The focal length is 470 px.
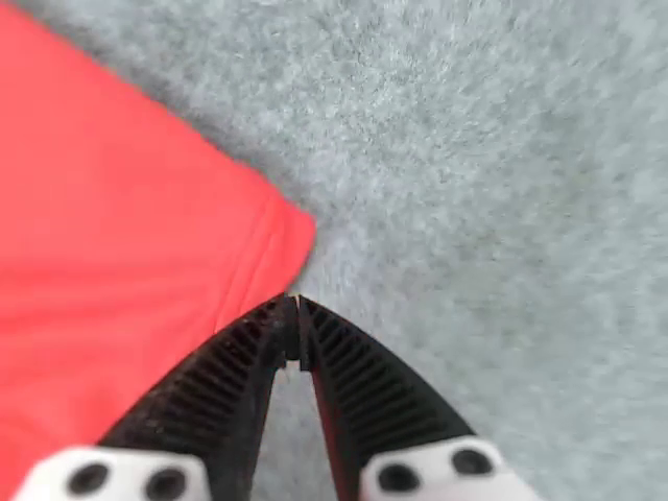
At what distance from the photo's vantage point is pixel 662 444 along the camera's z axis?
10.66 inches

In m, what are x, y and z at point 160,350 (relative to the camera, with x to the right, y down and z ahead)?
(-0.065, 0.041, 0.183)

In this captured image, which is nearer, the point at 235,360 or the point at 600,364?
the point at 235,360

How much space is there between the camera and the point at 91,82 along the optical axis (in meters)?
0.158

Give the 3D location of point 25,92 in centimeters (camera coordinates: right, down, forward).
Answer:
(-9.7, -4.9, 15.2)

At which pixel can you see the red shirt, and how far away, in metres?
(116, 231), 0.170 metres

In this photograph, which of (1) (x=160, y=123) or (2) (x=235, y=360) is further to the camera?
(1) (x=160, y=123)

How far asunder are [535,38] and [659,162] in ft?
0.296

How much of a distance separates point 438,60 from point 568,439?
0.674 feet

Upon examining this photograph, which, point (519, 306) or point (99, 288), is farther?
point (519, 306)

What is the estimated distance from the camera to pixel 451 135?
0.661 feet

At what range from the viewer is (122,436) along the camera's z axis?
8.3 centimetres

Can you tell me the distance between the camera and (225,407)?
91mm

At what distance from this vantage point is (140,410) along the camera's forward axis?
8.9 centimetres

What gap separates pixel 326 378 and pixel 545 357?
17.2 centimetres

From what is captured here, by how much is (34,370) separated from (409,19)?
0.194 m

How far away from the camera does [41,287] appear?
0.169m

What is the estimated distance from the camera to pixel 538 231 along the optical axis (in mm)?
221
